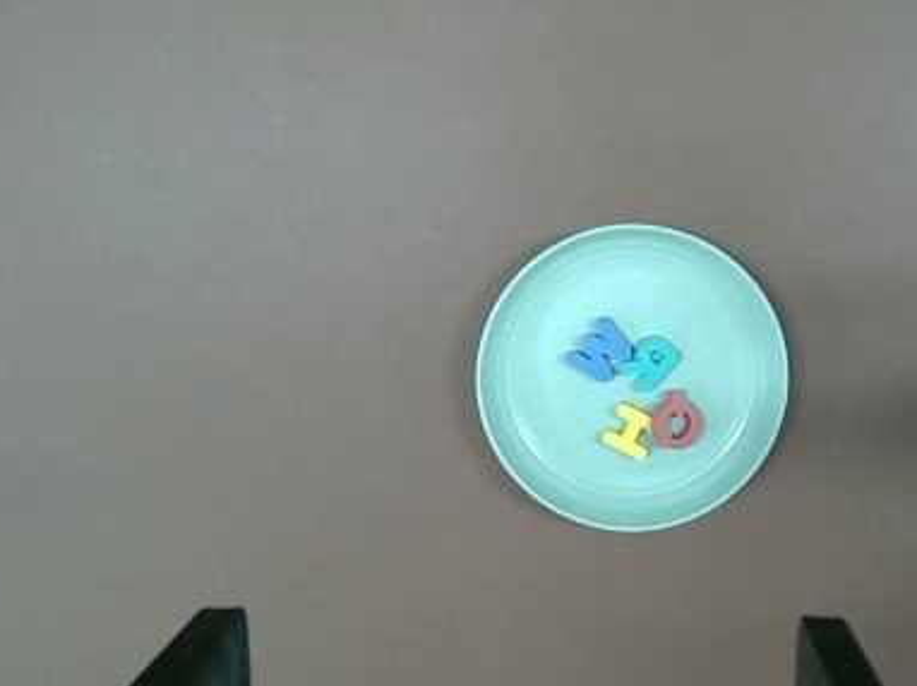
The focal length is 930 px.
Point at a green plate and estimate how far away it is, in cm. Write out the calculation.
Pixel: (735, 449)
Endpoints: (474, 377), (788, 377)
Size in pixels = 788 - 474 = 314 px
Physical size ≈ 20.2 cm
Distance from the camera = focal length × physical size / size in pixels = 930 × 20.2 / 314 = 59.8 cm
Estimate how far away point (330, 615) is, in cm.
63.6
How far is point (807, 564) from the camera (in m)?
0.636
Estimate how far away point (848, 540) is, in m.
0.635
